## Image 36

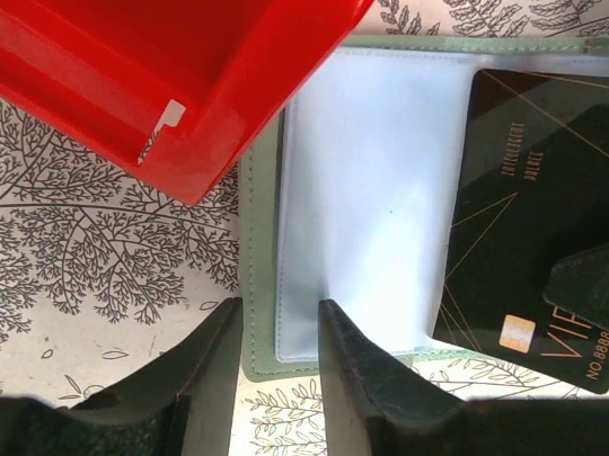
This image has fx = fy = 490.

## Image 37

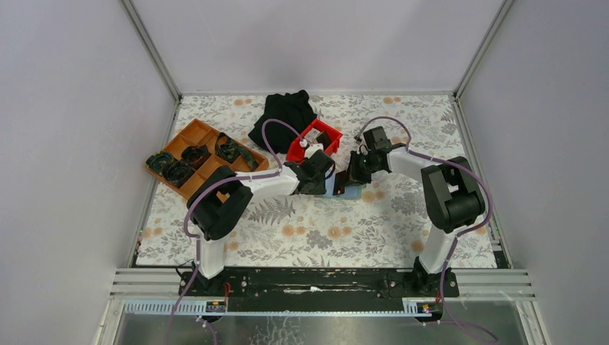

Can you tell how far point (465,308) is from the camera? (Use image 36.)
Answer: about 15.6 cm
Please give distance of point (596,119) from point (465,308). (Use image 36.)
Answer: about 6.5 cm
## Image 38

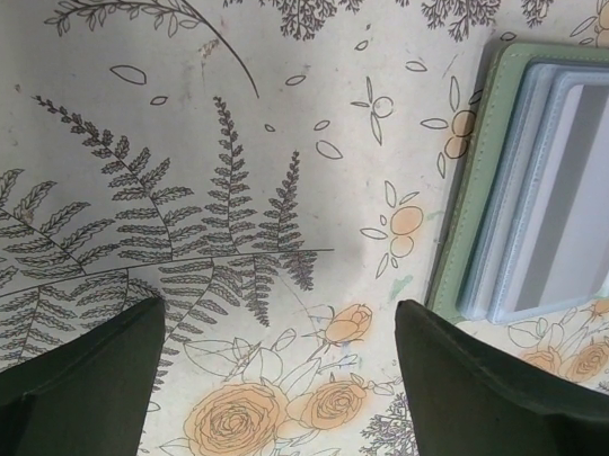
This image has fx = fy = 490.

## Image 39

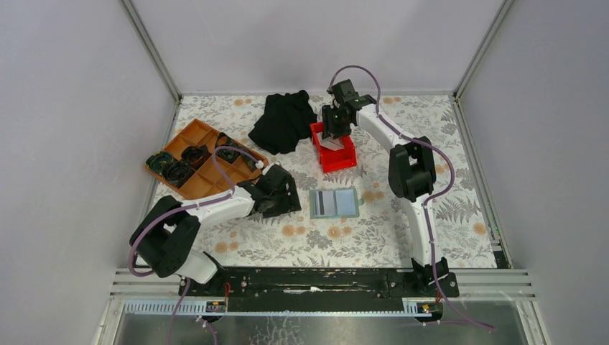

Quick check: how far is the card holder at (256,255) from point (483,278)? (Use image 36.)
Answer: about 7.0 cm
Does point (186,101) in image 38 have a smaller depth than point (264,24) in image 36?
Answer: no
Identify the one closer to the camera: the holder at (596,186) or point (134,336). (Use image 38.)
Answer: point (134,336)
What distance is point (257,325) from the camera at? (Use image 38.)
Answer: about 16.5 cm
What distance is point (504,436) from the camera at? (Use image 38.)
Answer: about 7.6 cm
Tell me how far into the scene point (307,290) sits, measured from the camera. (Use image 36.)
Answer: about 14.9 cm
